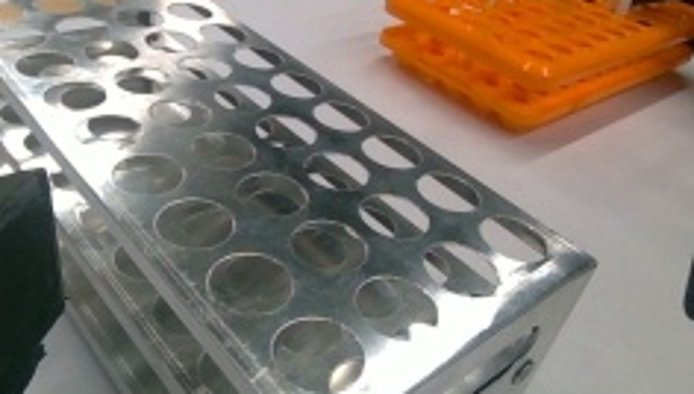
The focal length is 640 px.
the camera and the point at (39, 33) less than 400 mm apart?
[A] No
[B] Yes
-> B
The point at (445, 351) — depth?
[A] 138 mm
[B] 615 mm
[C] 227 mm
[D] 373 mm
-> A
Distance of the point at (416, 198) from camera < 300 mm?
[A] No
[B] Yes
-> B
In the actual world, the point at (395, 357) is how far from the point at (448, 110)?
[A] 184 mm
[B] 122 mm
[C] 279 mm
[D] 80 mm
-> C
